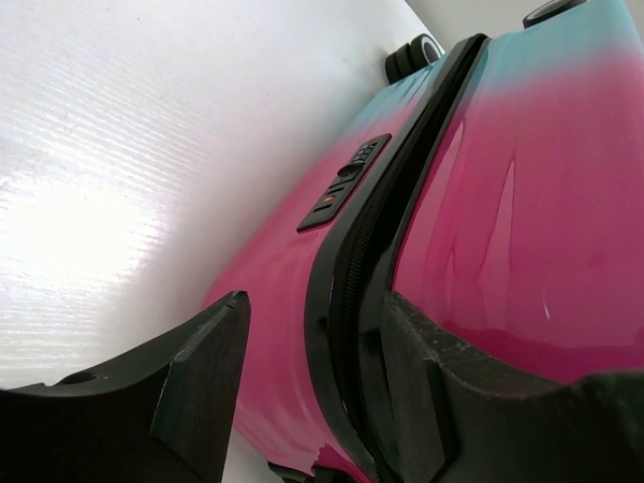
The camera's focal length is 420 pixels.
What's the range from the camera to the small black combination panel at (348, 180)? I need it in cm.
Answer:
About 23.0 cm.
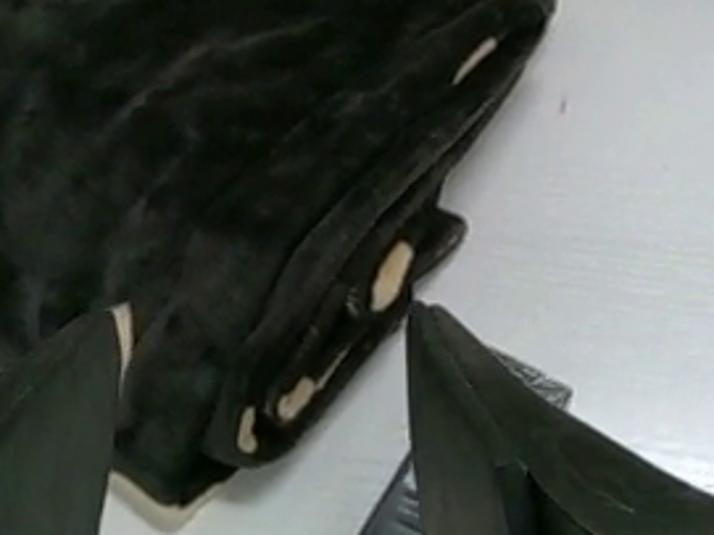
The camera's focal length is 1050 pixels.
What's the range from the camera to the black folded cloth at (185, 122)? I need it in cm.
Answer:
About 42.8 cm.
